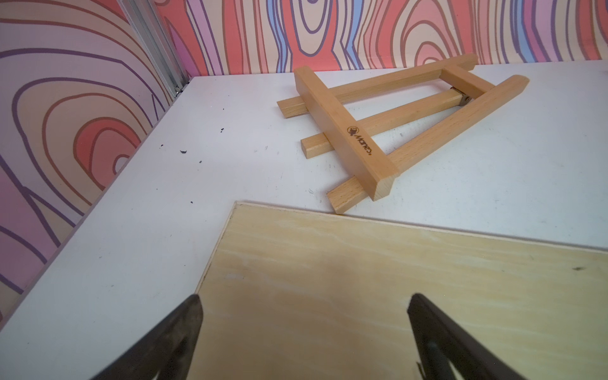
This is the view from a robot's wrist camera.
Query: Depth-wise, the surface at (97,112) or the surface at (487,171): which comes first?
Result: the surface at (487,171)
Query: What's the depth to the wooden easel located at (348,131)?
Result: 193 millimeters
Query: Figure out whether the surface at (344,126) or the surface at (102,140) is nearer the camera.
Result: the surface at (344,126)
Query: What's the depth to the surface at (304,129)?
Result: 276 millimeters
